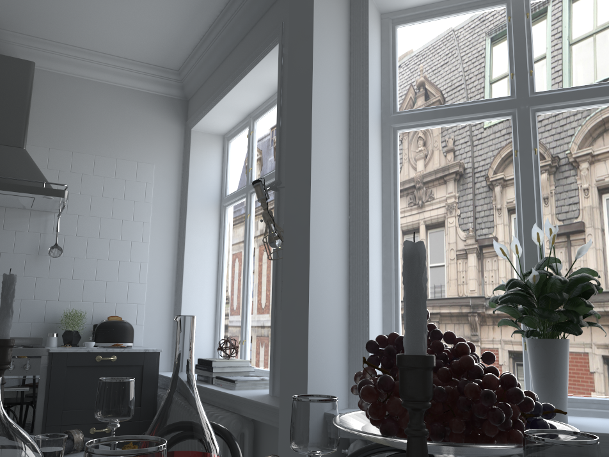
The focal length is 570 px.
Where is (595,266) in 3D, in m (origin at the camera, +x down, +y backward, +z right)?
(0.17, -2.48, 1.28)

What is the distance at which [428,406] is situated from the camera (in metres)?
0.63

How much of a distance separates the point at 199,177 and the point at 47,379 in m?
2.02

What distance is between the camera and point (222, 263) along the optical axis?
15.8ft

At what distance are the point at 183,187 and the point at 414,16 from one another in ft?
8.44

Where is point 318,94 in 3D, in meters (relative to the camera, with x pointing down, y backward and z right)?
(-0.60, -2.52, 0.06)

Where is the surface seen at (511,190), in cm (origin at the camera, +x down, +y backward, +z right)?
(-18, -268, 98)

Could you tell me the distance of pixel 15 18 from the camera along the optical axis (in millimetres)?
4095

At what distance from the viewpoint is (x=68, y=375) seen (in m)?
3.68

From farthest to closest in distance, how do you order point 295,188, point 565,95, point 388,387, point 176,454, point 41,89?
point 41,89, point 565,95, point 295,188, point 176,454, point 388,387

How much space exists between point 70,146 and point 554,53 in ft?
11.6

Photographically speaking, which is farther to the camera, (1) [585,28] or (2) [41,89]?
(2) [41,89]

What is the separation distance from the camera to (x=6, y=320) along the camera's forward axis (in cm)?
115

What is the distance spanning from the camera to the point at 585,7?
2688 mm

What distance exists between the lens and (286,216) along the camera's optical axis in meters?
2.43

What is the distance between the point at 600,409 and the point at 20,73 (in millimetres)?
4153

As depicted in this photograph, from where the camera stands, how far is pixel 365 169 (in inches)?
107

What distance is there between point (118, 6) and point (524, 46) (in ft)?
8.88

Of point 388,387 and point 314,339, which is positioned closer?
point 388,387

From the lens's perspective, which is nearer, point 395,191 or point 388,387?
point 388,387

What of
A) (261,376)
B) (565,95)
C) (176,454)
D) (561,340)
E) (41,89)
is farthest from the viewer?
(41,89)

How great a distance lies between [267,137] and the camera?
14.0 feet

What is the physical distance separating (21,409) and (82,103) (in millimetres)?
2373
